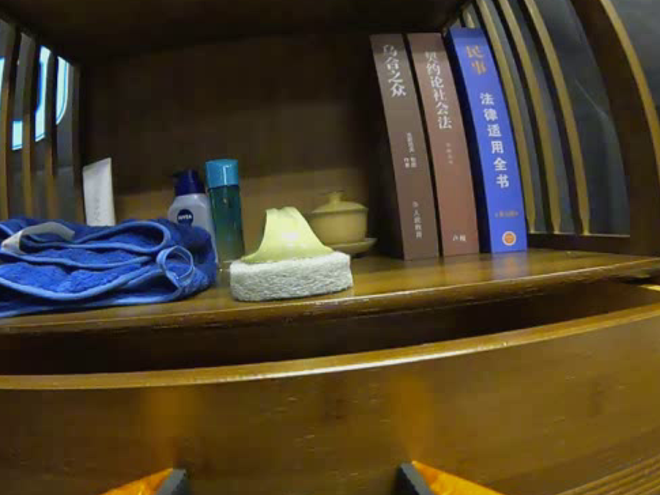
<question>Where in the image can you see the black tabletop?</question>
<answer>I can't see the black tabletop here.</answer>
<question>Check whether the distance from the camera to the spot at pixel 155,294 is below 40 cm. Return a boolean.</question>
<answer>True</answer>
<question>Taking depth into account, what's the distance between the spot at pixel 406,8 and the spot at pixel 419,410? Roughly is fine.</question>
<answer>~58 cm</answer>
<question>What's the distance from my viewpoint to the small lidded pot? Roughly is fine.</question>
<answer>~48 cm</answer>
